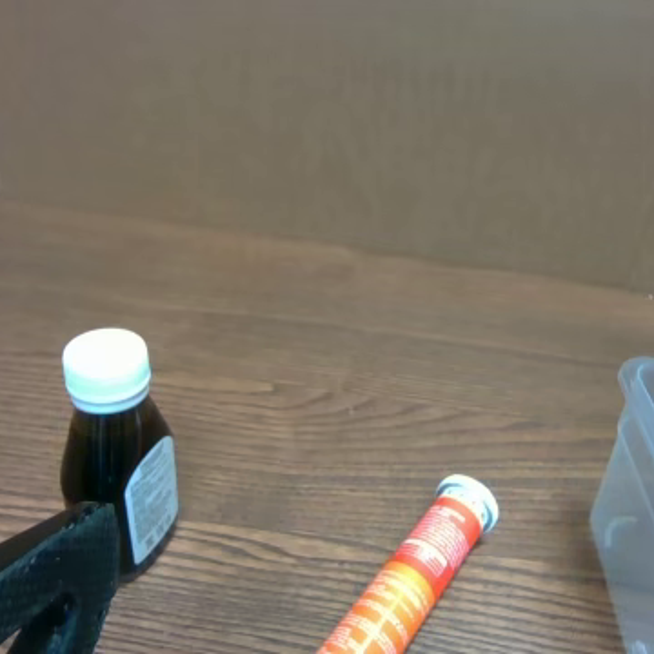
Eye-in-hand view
TCP to the orange tube at pixel column 382, row 624 along tool axis:
83 mm
Wrist image vertical direction from the gripper axis for the orange tube at pixel column 382, row 624:
down
